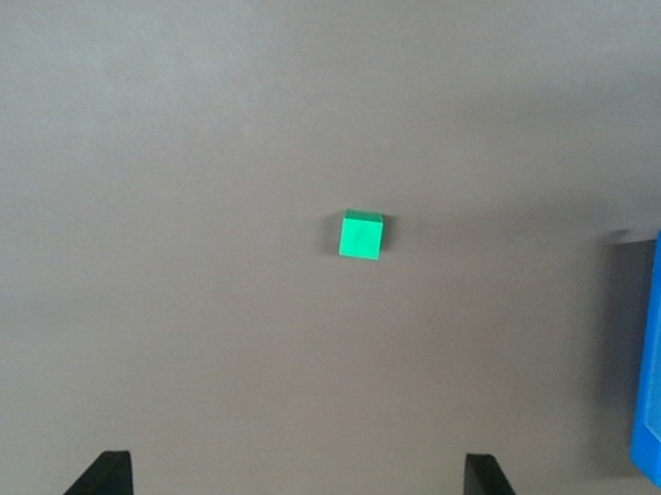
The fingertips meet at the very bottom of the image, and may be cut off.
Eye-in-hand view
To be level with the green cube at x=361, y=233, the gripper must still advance 36 cm.
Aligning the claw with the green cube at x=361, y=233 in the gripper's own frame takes 3 cm right and 7 cm up.
